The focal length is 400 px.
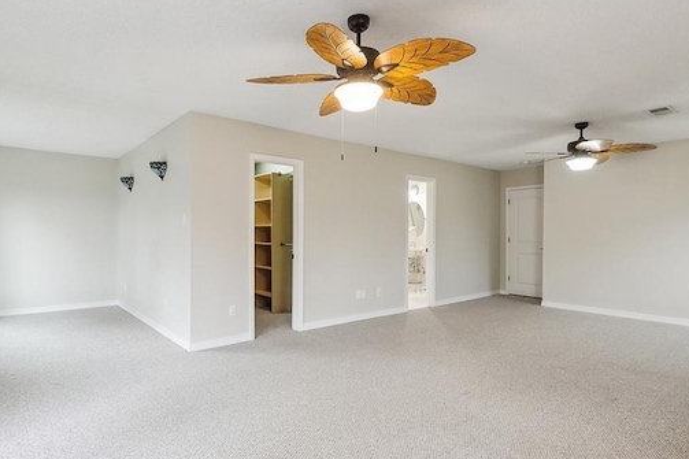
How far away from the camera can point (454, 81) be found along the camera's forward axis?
331cm

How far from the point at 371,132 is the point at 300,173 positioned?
0.99 meters

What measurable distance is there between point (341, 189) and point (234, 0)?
131 inches

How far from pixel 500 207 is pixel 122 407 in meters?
7.17

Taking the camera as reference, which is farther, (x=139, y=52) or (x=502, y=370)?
(x=502, y=370)

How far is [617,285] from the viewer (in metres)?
6.01

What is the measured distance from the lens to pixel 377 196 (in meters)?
5.73

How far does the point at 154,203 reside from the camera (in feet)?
16.0

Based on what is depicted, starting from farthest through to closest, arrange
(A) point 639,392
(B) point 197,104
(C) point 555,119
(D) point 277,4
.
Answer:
1. (C) point 555,119
2. (B) point 197,104
3. (A) point 639,392
4. (D) point 277,4

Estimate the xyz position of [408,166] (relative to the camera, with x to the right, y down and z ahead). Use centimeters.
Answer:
(97, -96, 619)

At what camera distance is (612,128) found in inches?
188

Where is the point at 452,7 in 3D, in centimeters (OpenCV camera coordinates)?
(58, -119, 221)

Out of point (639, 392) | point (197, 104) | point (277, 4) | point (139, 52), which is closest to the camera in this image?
point (277, 4)

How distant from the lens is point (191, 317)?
12.9 feet

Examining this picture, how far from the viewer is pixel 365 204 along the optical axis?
557 cm

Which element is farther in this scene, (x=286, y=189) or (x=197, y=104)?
(x=286, y=189)

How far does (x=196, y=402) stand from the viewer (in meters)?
2.79

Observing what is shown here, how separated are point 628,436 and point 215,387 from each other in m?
2.76

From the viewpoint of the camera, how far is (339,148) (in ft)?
17.3

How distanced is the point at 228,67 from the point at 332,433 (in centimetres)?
259

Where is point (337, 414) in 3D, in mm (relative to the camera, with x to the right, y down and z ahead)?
(-51, 1233, 2667)

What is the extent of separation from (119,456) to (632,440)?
2911 mm
